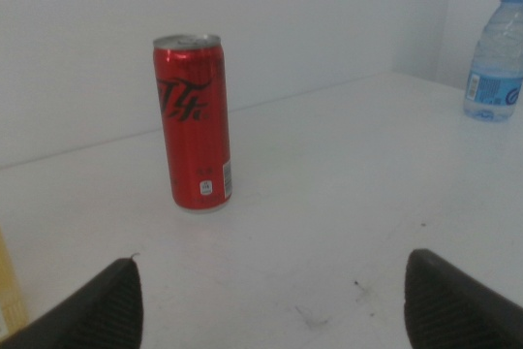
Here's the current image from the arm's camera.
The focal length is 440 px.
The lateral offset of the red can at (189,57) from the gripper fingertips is 2.1 inches left.
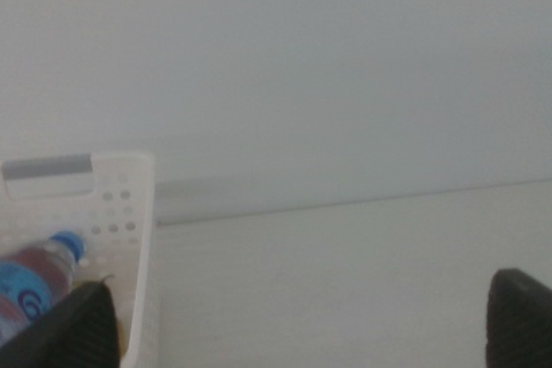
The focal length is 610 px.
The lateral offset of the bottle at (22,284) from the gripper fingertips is 7.3 inches left.
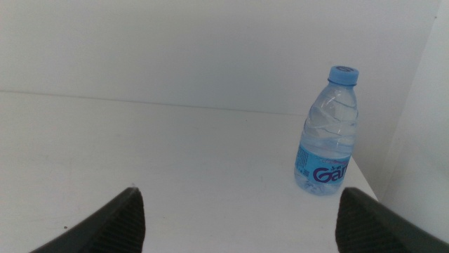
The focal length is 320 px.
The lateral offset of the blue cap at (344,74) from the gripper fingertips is 4.8 inches right.
